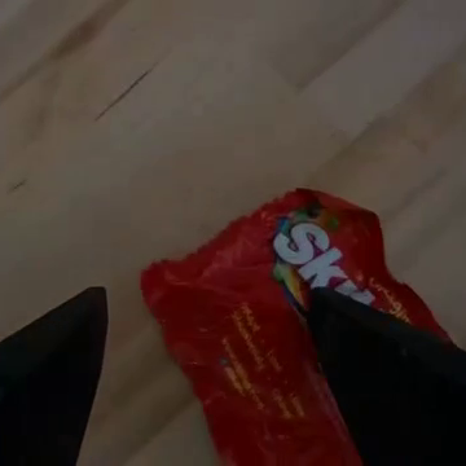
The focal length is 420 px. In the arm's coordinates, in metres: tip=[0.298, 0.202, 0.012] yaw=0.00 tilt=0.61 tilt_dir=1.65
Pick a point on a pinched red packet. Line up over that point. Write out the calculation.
Pinched red packet: at (225, 295)
Where the gripper would land: (213, 311)
Offset right in the image ≈ 0.004 m
Offset up in the image ≈ 0.004 m
Image right, in the arm's axes = (cos(yaw), sin(yaw)) = (cos(0.00), sin(0.00)) = (1.000, 0.000)
Image up, in the arm's axes = (-sin(yaw), cos(yaw)) = (0.000, 1.000)
Move = offset right · image right + offset up · image up = 0.004 · (1.000, 0.000) + 0.004 · (0.000, 1.000) = (0.004, 0.004) m
Goal = tip + move = (0.298, 0.202) + (0.004, 0.004) = (0.302, 0.206) m
Distance to move = √(0.004² + 0.004²) = 0.006 m
Lined up already (within 0.02 m)? 0.006 < 0.02, so yes
